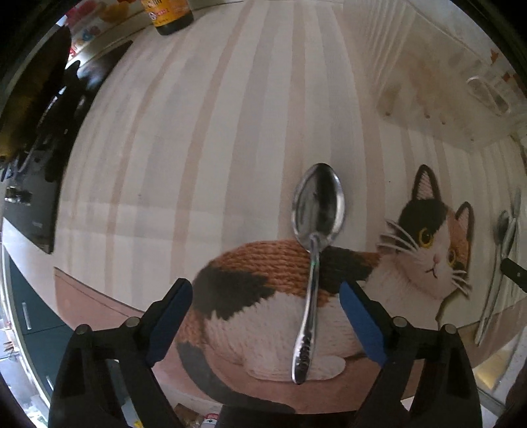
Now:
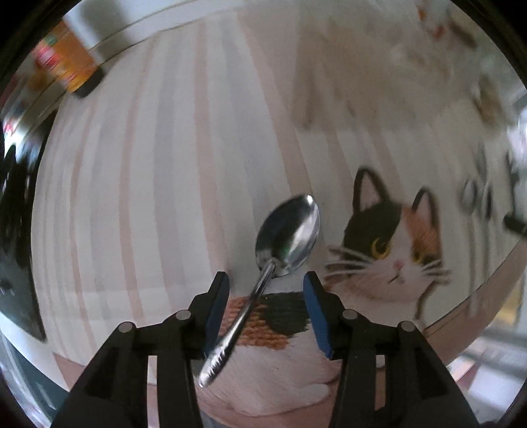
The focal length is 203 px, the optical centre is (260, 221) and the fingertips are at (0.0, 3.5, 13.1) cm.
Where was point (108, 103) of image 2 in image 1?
[198, 42]
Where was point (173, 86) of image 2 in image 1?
[271, 45]
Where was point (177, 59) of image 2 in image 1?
[275, 25]
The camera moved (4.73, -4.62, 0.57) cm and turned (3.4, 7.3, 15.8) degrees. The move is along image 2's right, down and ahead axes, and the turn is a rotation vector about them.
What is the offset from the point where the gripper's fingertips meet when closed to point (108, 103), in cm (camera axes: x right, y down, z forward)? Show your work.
In image 1: (198, 42)
Lens distortion: too large to triangulate
Depth: about 16.6 cm
Right of the camera: about -19.1 cm
Down from the camera: about -14.8 cm
From the fingertips = (right, down, depth) - fingertips = (-19.1, -14.8, 16.6) - (0.0, 3.5, 13.1) = (-19.1, -18.3, 3.5) cm
Between the fingers? no
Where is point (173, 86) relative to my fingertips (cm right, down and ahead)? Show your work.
In image 1: (271, 45)
Lens distortion: too large to triangulate
Depth: about 16.4 cm
Right of the camera: about -9.2 cm
Down from the camera: about -14.2 cm
From the fingertips = (right, down, depth) - fingertips = (-9.2, -14.2, 16.4) - (0.0, 3.5, 13.1) = (-9.2, -17.7, 3.3) cm
Between the fingers? no
